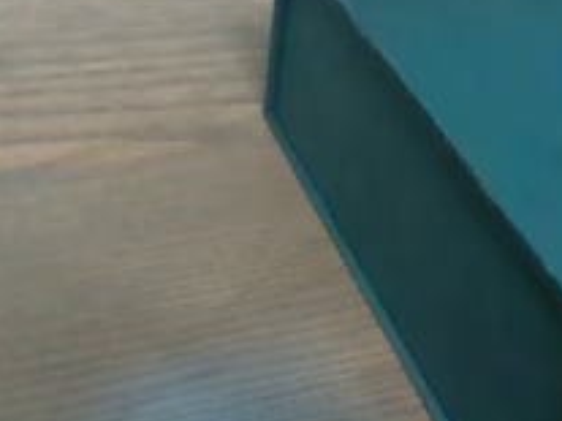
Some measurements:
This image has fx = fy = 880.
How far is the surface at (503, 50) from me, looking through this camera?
249 millimeters.
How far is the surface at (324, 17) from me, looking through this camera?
273 millimeters.
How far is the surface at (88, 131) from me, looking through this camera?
334 millimeters.
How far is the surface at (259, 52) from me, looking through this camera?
376 millimeters.
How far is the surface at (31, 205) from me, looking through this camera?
304 millimeters.
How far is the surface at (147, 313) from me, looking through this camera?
278 millimeters.
